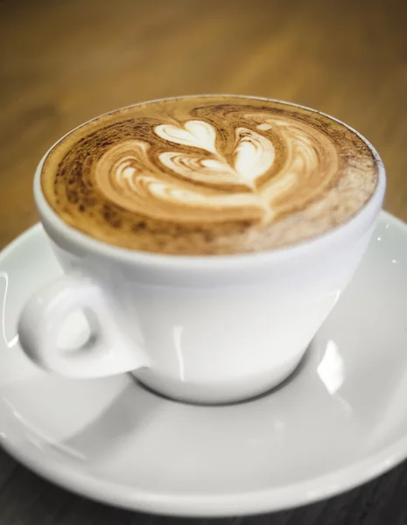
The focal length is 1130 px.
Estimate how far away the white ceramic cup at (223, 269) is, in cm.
27.7
